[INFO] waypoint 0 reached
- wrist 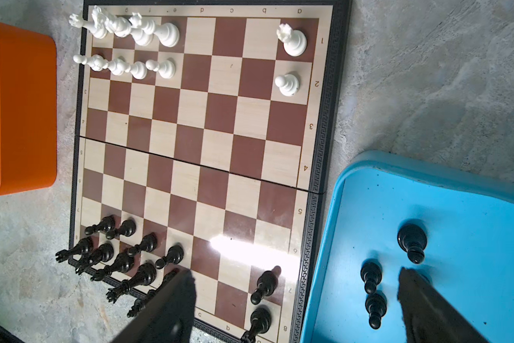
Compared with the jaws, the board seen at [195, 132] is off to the left.
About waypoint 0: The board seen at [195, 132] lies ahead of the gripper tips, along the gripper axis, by 6.0 inches.
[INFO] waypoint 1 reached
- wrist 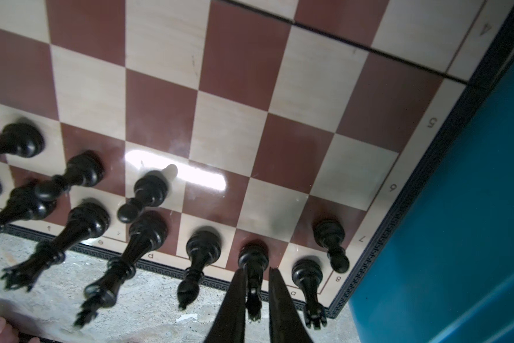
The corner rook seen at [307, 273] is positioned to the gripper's right.
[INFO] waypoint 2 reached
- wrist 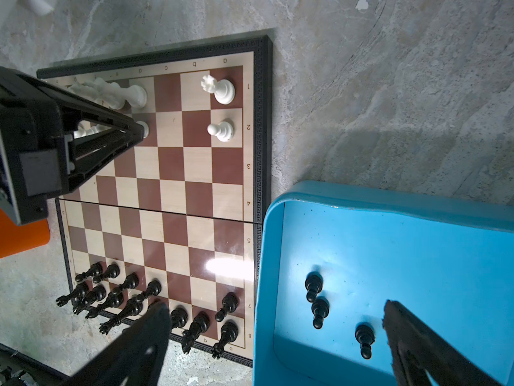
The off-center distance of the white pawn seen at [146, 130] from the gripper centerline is 4.9 inches left.
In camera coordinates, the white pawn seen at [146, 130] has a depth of 8.5 inches.
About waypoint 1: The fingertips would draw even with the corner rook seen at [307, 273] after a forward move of 0.5 inches.
